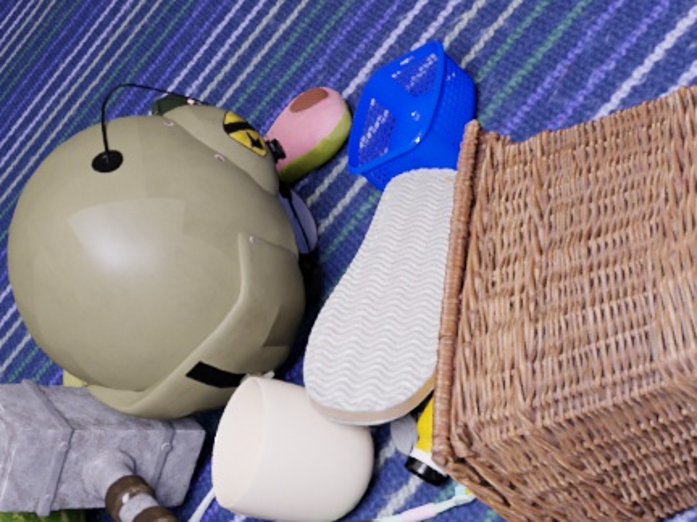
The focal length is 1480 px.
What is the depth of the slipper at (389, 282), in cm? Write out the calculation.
Edge pixels: (395, 176), (369, 426)
Real size across the line of sight ≈ 18.5 cm
Size in the image = √((395 − 369)² + (426 − 176)²) = 251 px
Distance = focal length × real size / size in the image = 1480 × 18.5 / 251 = 109.1 cm
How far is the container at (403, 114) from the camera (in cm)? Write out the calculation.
Edge pixels: (439, 41), (378, 189)
Real size across the line of sight ≈ 13.0 cm
Size in the image = √((439 − 378)² + (189 − 41)²) = 160 px
Distance = focal length × real size / size in the image = 1480 × 13.0 / 160 = 120.2 cm
